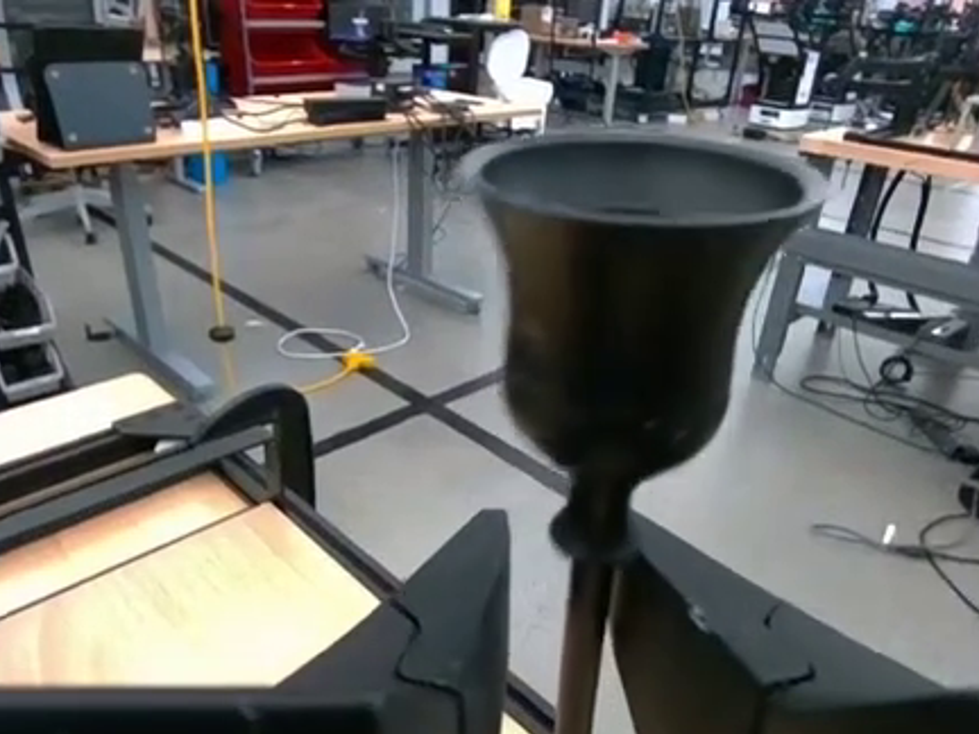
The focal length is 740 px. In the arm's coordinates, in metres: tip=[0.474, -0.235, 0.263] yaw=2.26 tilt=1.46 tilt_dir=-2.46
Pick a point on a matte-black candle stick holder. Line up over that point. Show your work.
Matte-black candle stick holder: at (626, 297)
Going straight down, the gripper lands at: (551, 538)
Gap right in the image ≈ 0.003 m
Gap up in the image ≈ -0.023 m, after correcting for the viewing angle (in raw pixels, the point is above the landing spot)
Image right, in the arm's axes = (cos(yaw), sin(yaw)) = (cos(2.26), sin(2.26)) = (-0.636, 0.772)
Image up, in the arm's axes = (-sin(yaw), cos(yaw)) = (-0.772, -0.636)
Move = gap right × image right + gap up × image up = 0.003 × (-0.636, 0.772) + (-0.023) × (-0.772, -0.636) = (0.016, 0.017) m
New position = tip + move = (0.474, -0.235) + (0.016, 0.017) = (0.490, -0.218) m
Distance to move = √(0.016² + 0.017²) = 0.023 m
Lined up before moving (within 0.02 m)? 0.023 ≥ 0.02, so no
